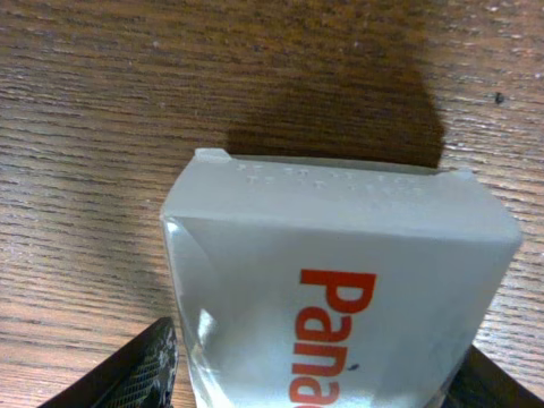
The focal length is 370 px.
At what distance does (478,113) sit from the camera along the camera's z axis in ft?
0.226

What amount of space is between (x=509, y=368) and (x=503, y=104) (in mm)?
77

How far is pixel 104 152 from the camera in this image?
0.079 metres

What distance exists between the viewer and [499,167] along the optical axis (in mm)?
74

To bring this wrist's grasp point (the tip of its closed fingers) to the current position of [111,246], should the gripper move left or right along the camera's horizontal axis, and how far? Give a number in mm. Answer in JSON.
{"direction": "left", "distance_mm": 41}

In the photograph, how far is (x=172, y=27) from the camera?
0.066 meters

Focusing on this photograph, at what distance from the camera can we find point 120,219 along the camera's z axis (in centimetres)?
8.7

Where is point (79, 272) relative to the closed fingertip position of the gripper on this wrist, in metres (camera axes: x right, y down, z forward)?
(-0.052, -0.017, 0.001)

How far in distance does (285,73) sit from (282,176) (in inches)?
0.85

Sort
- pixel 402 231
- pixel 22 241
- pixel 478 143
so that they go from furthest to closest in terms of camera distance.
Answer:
pixel 22 241, pixel 478 143, pixel 402 231

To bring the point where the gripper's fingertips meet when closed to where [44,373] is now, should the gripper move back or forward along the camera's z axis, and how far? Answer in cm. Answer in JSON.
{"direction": "forward", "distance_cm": 2.3}

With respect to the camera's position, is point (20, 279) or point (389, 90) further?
point (20, 279)

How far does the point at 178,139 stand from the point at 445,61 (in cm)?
5.3

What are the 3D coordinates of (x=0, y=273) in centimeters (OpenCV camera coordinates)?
(-7.2, 1.8, 9.8)

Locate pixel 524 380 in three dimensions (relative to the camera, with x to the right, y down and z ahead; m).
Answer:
(0.073, 0.051, 0.104)

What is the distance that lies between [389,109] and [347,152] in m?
0.011

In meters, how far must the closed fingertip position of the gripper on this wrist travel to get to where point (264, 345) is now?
0.038

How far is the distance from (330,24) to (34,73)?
0.057 meters

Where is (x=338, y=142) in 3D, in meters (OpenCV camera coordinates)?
(0.013, -0.012, 0.074)

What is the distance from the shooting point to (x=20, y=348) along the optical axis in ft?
0.369

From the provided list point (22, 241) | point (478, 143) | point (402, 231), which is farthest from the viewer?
point (22, 241)

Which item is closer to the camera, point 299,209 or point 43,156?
point 299,209

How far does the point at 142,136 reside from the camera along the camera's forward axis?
7.6cm

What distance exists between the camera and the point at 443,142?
0.072 meters

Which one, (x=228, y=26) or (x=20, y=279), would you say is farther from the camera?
(x=20, y=279)

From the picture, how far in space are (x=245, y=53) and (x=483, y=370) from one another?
71mm

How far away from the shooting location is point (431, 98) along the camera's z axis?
0.068 metres
